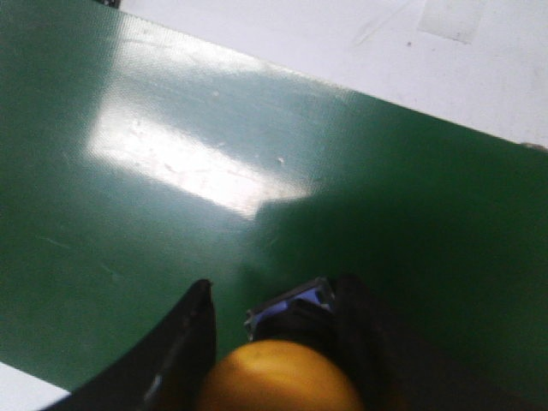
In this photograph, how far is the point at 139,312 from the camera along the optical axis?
0.540 feet

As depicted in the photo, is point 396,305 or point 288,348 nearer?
point 288,348

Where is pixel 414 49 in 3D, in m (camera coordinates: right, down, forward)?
(0.078, -0.080, 0.231)

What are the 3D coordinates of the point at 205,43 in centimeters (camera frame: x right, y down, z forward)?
(-2.6, -6.0, 16.8)

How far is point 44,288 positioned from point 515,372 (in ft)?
0.59

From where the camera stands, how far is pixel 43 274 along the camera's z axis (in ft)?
0.55

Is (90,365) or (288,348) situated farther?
(90,365)

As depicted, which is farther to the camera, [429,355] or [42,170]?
[42,170]

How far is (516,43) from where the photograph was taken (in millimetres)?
227

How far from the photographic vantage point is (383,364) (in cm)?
7.9

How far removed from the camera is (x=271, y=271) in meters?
0.16

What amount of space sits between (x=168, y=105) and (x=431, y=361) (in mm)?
133

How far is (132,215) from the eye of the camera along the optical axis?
16.7cm

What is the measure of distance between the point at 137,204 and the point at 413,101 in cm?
15.4

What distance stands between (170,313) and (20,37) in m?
0.15

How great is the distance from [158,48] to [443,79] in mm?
150

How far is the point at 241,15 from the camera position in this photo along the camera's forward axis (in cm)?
23.9

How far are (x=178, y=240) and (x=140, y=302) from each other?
0.03m

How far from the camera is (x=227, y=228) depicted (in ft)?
0.54

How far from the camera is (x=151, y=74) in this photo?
16.9 cm

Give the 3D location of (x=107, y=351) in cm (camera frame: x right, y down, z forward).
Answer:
(-6.3, 6.0, 16.5)
